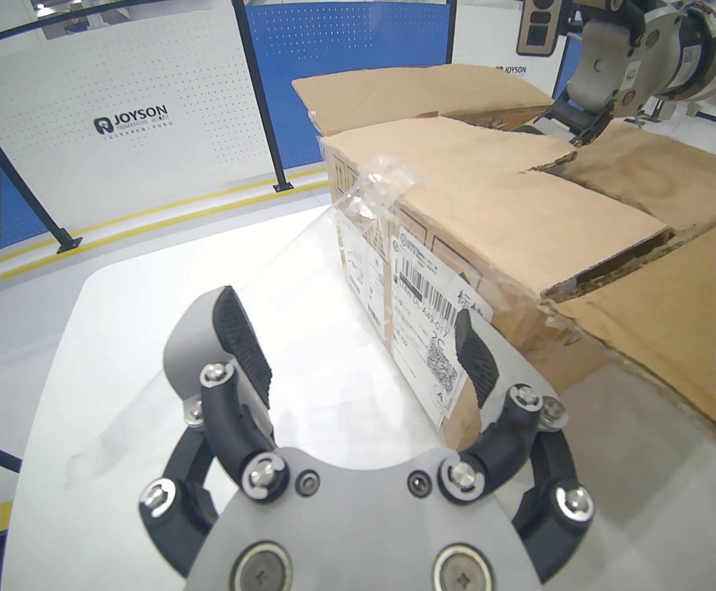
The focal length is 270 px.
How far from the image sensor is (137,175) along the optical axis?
164.7 cm

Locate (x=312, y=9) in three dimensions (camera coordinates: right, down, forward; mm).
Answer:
(-297, -1699, 1472)

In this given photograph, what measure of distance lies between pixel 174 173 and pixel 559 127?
221.7 cm

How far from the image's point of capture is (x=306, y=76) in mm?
1693

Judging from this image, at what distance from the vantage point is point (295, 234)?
16.63 inches

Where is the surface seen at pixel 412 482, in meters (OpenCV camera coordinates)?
(0.011, 0.041, 0.057)

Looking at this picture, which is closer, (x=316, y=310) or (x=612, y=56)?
(x=612, y=56)

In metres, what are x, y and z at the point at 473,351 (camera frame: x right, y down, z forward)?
(0.044, 0.022, 0.105)

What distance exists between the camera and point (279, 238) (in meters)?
0.42

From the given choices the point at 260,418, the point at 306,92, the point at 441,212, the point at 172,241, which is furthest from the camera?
the point at 172,241

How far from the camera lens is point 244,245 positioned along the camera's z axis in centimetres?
41.0

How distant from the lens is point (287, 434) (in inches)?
8.34

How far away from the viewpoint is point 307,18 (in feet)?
4.91

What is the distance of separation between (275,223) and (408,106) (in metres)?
0.28

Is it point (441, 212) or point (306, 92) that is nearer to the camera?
point (441, 212)

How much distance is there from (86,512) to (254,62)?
214.5 centimetres

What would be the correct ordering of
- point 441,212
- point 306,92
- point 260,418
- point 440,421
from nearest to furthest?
point 260,418 < point 441,212 < point 440,421 < point 306,92

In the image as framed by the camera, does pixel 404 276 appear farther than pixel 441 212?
Yes

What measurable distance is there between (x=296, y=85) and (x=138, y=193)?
6.865ft

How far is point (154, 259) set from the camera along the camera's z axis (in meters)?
0.40

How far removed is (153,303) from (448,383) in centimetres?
36.5

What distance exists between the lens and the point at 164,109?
1502 millimetres

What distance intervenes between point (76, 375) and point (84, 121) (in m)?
1.97
